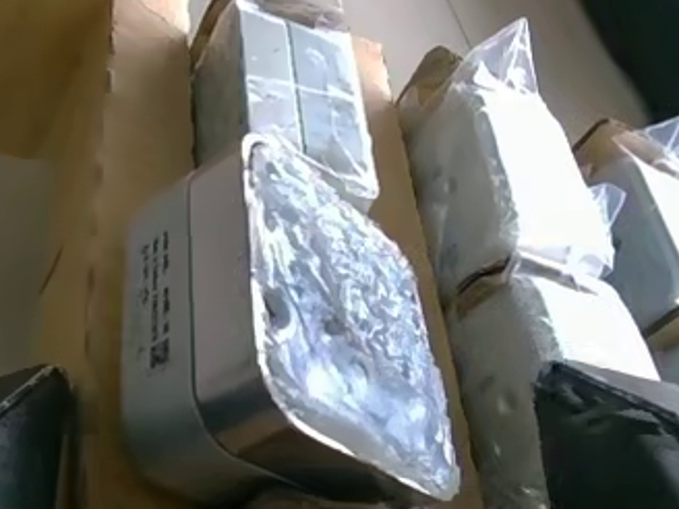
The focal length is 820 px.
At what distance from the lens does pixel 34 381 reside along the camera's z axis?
8.7cm

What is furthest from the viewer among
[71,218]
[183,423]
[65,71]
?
[65,71]

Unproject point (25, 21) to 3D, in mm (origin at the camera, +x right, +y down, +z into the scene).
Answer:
(-53, -40, 136)

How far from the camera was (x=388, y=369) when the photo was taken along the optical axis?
0.10m

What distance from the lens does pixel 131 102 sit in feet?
0.42

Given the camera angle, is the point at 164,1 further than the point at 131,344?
Yes

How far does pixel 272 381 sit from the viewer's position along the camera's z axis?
0.08 m

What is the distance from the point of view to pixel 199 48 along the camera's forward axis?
0.14 metres

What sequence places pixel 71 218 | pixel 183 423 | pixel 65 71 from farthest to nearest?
pixel 65 71
pixel 71 218
pixel 183 423

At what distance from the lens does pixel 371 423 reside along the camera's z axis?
0.289 ft

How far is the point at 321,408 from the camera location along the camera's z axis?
0.08 m

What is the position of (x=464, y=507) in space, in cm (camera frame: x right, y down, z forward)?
(1.8, 3.6, 11.5)

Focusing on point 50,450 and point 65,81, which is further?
point 65,81

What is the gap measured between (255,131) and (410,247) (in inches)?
1.47

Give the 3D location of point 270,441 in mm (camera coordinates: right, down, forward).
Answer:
(-7, 19, 80)

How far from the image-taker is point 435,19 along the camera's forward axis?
0.28 meters

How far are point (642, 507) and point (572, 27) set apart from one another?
28.1 cm

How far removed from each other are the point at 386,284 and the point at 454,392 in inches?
1.16

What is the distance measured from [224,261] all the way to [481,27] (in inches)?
8.85

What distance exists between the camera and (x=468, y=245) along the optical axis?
0.14 meters

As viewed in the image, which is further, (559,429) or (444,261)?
(444,261)

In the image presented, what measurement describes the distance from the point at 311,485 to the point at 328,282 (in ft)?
0.08

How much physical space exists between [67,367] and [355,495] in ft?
0.13
